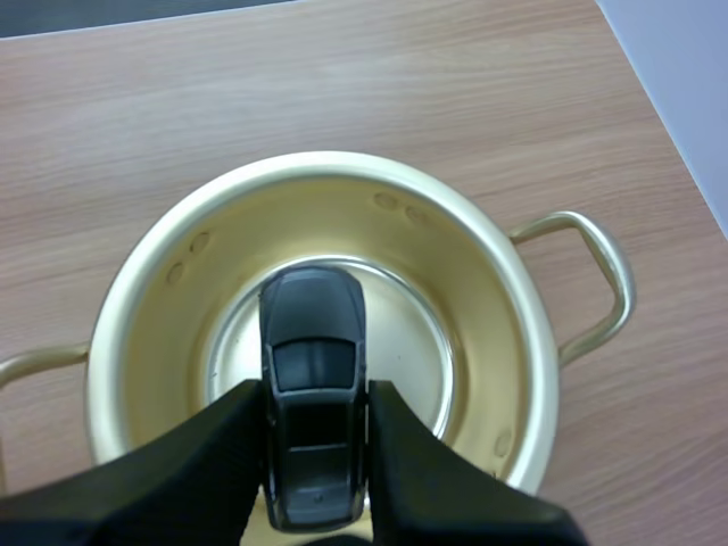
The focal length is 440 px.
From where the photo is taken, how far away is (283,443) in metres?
0.105

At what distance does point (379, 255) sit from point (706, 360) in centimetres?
18.9

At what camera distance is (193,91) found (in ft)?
0.866

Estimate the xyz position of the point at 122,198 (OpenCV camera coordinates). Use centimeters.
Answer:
(-13.4, -4.3, 24.0)

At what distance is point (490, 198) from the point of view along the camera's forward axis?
258mm

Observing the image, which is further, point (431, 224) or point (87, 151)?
point (87, 151)

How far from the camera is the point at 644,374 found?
0.765 ft

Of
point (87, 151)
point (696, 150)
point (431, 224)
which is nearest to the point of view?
point (431, 224)

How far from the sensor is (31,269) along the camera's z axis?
0.224 metres

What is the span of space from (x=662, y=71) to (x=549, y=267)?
15.8 centimetres

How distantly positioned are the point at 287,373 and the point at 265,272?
0.123 metres

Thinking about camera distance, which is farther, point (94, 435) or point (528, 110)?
point (528, 110)

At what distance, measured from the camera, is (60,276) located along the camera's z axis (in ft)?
0.735

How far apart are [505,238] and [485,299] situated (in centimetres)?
2.7

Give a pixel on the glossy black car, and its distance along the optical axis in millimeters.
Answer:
[313,354], 104 millimeters

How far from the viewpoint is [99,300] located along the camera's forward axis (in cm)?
22.2

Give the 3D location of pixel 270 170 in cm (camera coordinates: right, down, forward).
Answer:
(-3.8, -4.2, 17.2)

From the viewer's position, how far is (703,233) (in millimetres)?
262
